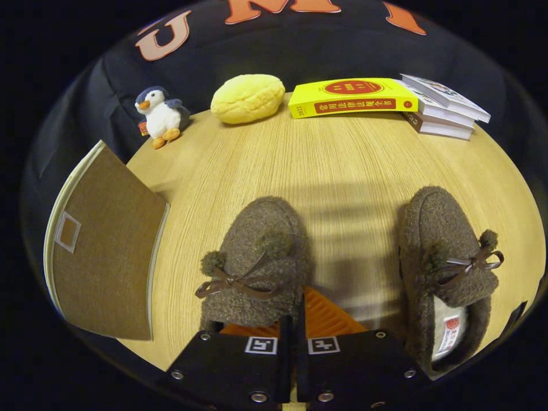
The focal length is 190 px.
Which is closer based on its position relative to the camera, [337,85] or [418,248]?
[418,248]

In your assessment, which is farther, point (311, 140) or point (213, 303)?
point (311, 140)

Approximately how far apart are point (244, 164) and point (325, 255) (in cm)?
20.6

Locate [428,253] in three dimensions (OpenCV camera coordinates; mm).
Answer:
(109, 38, 96)

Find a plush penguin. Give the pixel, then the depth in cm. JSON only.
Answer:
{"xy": [160, 116], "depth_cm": 40.0}

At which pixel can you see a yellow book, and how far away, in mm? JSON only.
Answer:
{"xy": [351, 96], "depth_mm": 273}

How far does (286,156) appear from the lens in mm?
282

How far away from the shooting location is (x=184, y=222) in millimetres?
255

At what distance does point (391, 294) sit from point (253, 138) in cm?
35.6

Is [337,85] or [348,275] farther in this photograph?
[337,85]

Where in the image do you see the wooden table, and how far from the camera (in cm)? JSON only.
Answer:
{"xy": [346, 165], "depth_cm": 24.1}

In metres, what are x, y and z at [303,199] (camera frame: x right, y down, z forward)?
(0.036, -0.008, 0.225)

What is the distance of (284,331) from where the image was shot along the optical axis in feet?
0.250

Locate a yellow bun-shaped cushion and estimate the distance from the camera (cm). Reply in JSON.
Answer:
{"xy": [248, 97], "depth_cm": 31.5}

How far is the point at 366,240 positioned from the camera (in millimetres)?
174

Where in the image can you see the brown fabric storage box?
(103, 246)

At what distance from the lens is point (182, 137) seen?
1.483ft

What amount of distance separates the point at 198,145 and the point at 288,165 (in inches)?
9.75

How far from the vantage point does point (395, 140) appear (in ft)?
0.816

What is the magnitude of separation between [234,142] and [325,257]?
30.0 cm

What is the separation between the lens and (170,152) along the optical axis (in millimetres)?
419

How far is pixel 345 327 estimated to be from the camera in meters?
0.077
